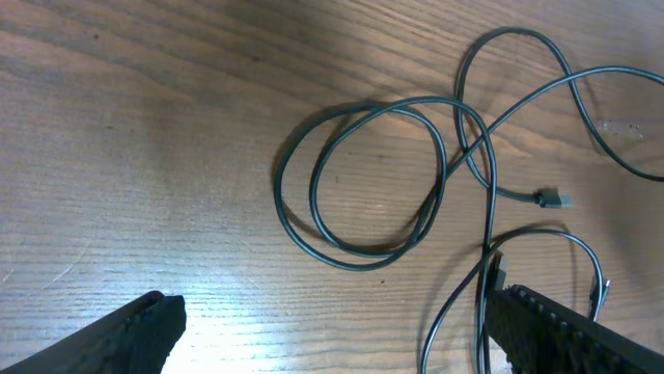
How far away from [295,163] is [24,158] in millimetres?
140

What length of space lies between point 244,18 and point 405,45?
0.12m

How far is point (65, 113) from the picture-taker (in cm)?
17.2

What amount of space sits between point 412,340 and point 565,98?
10.72 inches

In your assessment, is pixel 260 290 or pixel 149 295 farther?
pixel 260 290

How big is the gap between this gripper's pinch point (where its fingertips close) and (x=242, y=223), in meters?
0.13

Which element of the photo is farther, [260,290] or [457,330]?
[457,330]

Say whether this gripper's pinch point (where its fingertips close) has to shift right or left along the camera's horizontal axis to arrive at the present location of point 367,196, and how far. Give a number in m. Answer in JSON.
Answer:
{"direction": "right", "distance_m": 0.025}

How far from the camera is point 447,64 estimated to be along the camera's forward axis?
26.8 centimetres

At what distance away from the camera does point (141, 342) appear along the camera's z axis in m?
0.08

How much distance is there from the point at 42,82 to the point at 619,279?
0.53 meters

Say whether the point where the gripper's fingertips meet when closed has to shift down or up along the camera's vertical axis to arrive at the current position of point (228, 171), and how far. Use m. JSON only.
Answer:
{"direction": "up", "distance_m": 0.043}

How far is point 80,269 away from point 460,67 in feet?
0.96

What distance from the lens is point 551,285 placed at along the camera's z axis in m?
0.32

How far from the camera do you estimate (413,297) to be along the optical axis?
10.22 inches

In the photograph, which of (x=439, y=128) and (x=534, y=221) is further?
(x=534, y=221)

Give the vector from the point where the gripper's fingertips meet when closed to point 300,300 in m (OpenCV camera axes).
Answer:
(-0.022, 0.041, 0.129)

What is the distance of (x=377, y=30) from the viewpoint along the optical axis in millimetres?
242

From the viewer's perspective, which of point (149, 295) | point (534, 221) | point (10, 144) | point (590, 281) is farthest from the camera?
point (590, 281)

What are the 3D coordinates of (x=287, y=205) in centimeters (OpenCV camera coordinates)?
(-3.0, 1.1, 21.9)

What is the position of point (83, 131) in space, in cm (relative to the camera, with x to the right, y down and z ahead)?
(-13.2, -3.0, 17.5)

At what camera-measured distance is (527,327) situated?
80mm

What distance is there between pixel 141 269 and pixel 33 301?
4.9cm

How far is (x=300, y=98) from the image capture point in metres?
0.22

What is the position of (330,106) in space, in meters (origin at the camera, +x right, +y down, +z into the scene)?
(-0.003, -0.055, 0.229)

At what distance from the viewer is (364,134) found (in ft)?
0.79

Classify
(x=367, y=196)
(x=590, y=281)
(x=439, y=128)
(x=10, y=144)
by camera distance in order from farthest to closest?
(x=590, y=281), (x=439, y=128), (x=367, y=196), (x=10, y=144)
